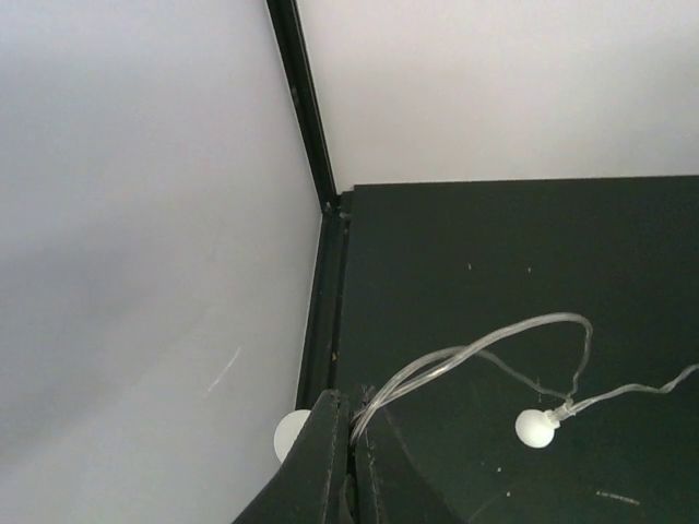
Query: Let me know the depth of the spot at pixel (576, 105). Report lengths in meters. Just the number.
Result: 0.613
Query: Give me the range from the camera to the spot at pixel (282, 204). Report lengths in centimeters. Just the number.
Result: 56.0
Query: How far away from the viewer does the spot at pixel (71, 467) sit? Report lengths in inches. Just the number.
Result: 8.0
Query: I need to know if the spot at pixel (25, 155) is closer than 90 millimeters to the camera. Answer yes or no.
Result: no
